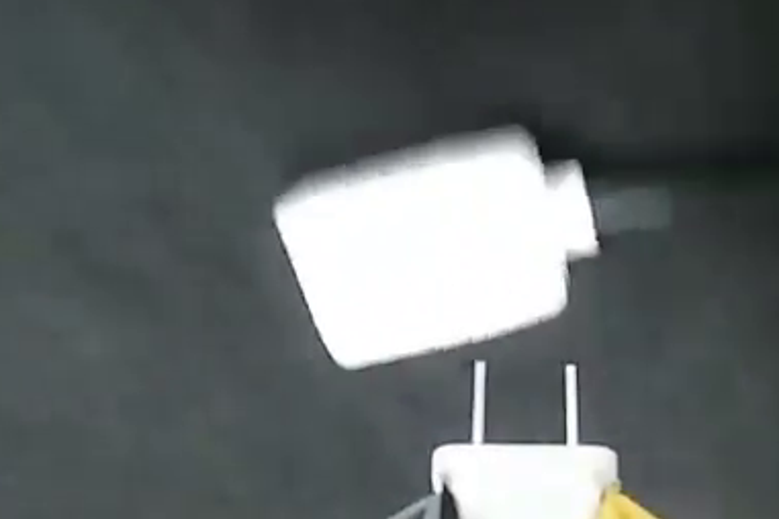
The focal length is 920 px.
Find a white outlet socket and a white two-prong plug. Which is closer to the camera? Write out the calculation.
White outlet socket: at (430, 250), depth ~ 18.0 cm
White two-prong plug: at (520, 487), depth ~ 12.7 cm
Depths: 12.7 < 18.0
Closer: white two-prong plug
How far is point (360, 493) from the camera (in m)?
0.22
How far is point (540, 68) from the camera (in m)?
0.18
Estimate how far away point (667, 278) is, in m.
0.20
